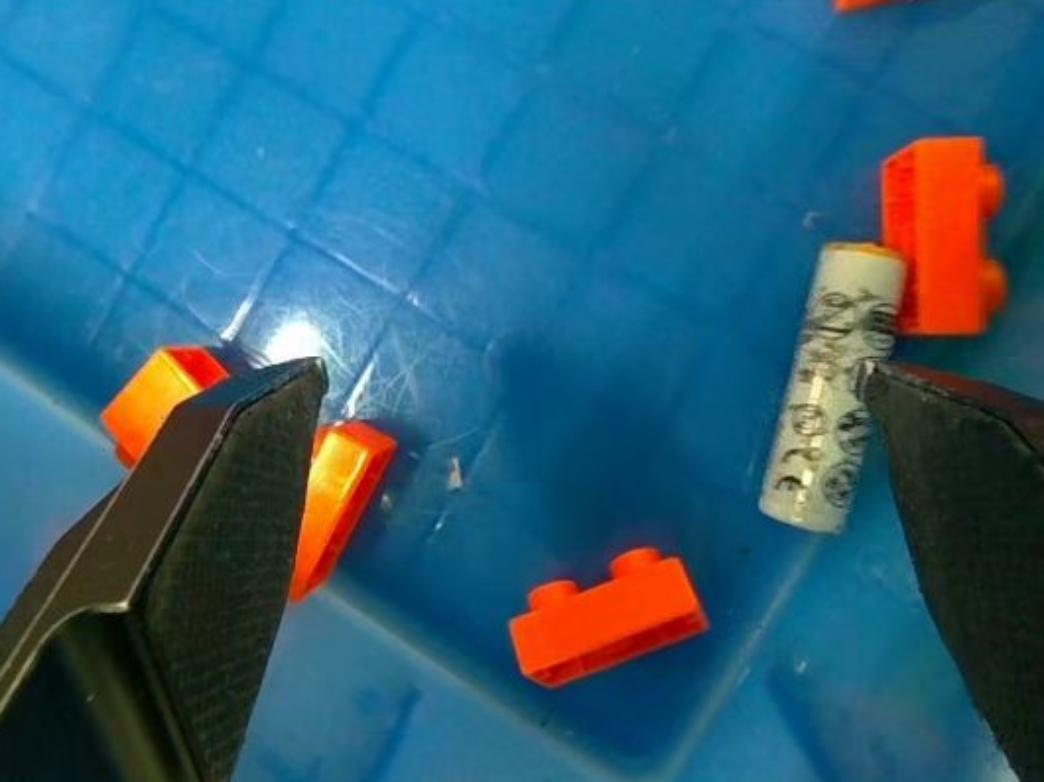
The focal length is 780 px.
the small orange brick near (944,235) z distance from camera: 12.3 centimetres
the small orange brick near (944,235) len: 3.2 centimetres
